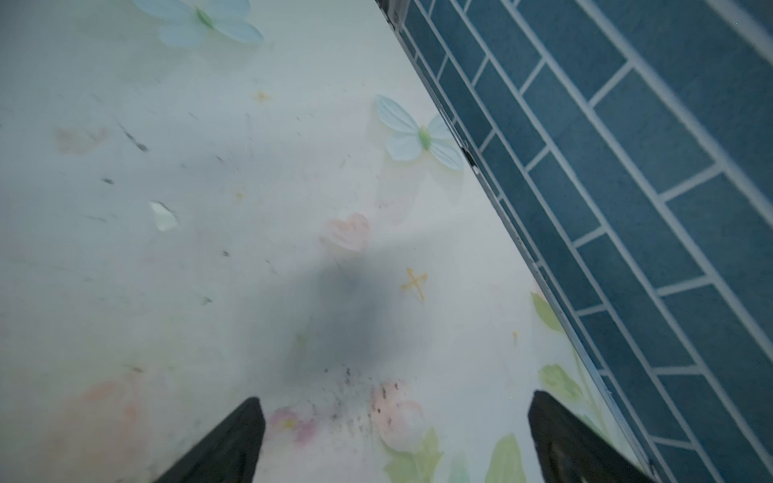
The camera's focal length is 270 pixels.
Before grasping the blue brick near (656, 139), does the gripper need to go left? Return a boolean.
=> false
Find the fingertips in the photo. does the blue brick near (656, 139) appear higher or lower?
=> The blue brick near (656, 139) is higher in the photo.
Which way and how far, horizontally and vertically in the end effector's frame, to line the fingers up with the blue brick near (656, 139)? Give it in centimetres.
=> Move 20.2cm to the right and 6.5cm up.
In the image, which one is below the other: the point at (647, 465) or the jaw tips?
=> In the image, the point at (647, 465) is below the jaw tips.
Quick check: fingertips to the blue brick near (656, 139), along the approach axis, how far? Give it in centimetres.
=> That'd be 16.0cm.
